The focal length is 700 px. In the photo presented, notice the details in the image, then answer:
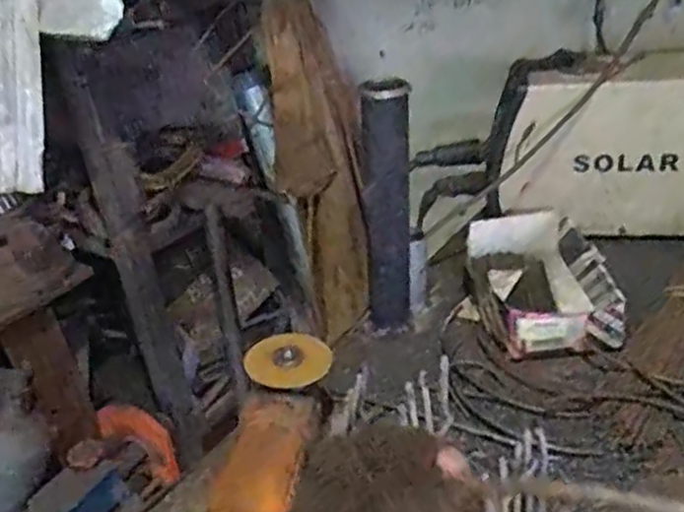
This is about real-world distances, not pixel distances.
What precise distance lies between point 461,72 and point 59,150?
794mm

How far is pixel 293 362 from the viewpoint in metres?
0.67

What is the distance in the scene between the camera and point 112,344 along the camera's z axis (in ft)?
5.47

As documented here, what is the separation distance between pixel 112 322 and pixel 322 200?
68.3 cm

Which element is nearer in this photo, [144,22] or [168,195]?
[144,22]

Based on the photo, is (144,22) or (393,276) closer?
(393,276)

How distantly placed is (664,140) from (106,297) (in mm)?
1218

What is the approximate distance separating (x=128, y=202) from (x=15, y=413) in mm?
439

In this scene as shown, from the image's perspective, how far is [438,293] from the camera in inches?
36.14

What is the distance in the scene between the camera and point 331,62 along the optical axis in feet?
3.86

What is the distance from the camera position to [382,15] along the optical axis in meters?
1.30

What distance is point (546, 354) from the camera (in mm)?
782

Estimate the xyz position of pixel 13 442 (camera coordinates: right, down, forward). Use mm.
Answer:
(-606, 345, 1300)

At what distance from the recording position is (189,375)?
152.2 centimetres

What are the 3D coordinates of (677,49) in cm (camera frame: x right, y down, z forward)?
(46.8, -28.8, 98.2)

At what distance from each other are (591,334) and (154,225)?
0.91 meters

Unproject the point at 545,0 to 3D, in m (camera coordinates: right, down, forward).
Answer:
(0.318, -0.400, 1.102)

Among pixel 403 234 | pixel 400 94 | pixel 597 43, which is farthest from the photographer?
pixel 597 43

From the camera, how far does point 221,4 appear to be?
1.24m

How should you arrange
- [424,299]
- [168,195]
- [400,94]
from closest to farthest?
1. [400,94]
2. [424,299]
3. [168,195]

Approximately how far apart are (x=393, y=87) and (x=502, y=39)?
1.802ft

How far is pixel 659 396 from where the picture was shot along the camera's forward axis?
2.287 ft

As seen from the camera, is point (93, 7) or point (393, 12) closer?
point (93, 7)
